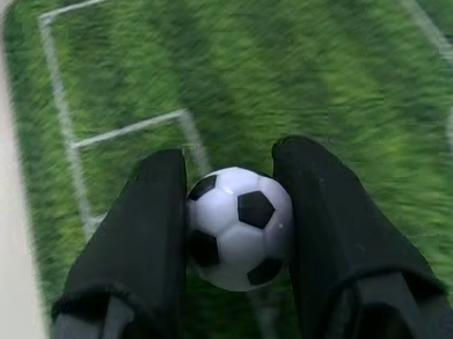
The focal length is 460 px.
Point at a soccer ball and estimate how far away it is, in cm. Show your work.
Pixel: (239, 227)
Endpoints: (239, 168), (239, 290)
Size in pixels = 290 - 168 = 122 px
Actual size ~ 2.2 cm
Depth = focal length * actual size / size in pixels = 460 * 2.2 / 122 = 8.3 cm
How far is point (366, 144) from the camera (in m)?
0.117
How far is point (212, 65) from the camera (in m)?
0.134
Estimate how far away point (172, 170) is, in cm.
8.5
